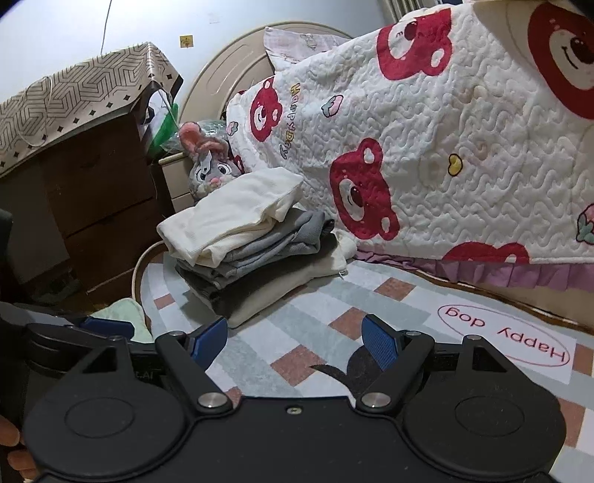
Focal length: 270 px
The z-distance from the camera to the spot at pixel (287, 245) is 22 inches.
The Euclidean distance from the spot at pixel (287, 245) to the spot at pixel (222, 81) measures 45 inches.
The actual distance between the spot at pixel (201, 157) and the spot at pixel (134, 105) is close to 15 inches.
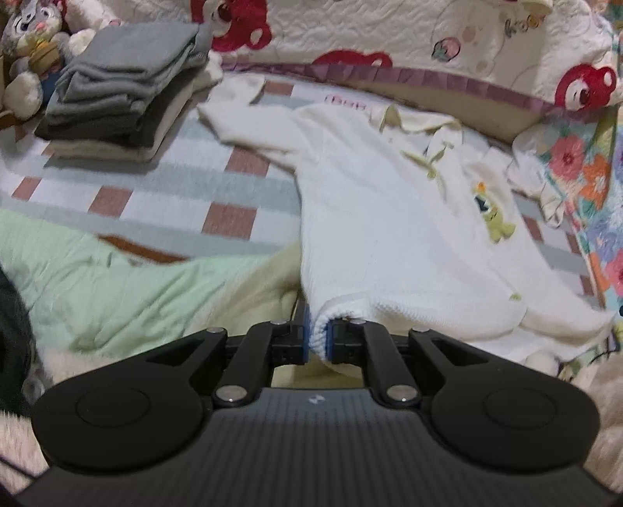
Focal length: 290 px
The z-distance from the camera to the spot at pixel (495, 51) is 20 inches.
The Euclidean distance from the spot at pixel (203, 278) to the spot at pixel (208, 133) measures 12 inches.
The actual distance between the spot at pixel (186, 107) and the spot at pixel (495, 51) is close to 29 inches.
